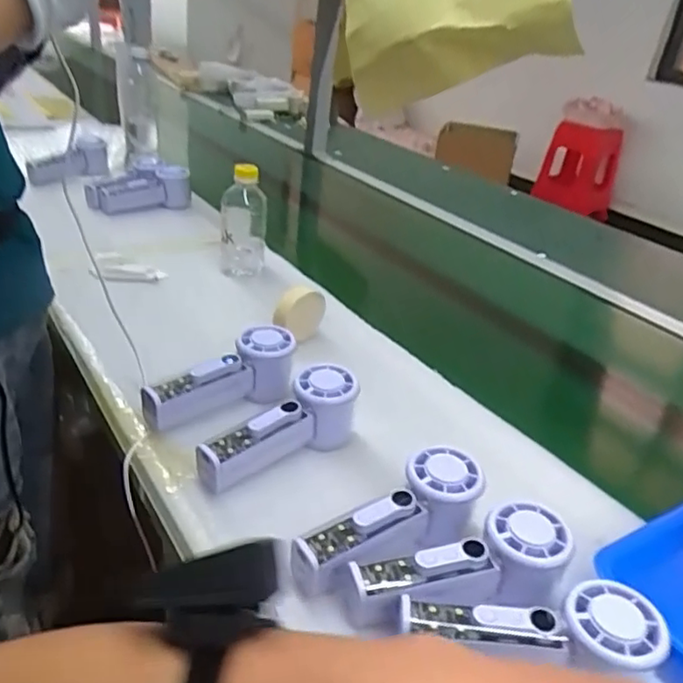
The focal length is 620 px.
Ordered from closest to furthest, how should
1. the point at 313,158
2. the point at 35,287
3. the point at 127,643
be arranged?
the point at 127,643, the point at 35,287, the point at 313,158

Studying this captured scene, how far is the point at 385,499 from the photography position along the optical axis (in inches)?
17.38

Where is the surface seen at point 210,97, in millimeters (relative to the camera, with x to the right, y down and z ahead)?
(-501, -934, 2380)

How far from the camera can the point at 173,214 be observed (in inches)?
40.10

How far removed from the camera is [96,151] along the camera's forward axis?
1206 millimetres

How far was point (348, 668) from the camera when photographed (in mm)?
267

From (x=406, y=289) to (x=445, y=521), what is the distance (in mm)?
745

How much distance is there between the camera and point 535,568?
0.402 meters

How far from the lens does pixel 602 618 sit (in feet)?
1.197

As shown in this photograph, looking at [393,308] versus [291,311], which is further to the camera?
[393,308]

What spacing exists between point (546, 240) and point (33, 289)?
1.088m

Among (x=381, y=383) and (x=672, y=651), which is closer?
(x=672, y=651)

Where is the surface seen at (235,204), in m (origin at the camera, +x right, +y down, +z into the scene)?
(-0.147, -0.189, 0.857)

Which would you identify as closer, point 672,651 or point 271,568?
point 271,568

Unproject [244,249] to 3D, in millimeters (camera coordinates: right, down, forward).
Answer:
(-134, -128, 860)

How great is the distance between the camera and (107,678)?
28.2 cm

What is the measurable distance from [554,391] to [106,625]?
0.729 meters

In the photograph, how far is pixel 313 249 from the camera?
1.269 m

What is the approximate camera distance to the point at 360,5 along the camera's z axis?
0.581 meters

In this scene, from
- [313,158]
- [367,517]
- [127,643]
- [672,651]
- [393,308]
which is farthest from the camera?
[313,158]

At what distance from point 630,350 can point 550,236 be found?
351 millimetres

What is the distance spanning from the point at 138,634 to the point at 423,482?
220mm

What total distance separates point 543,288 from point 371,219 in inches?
14.68
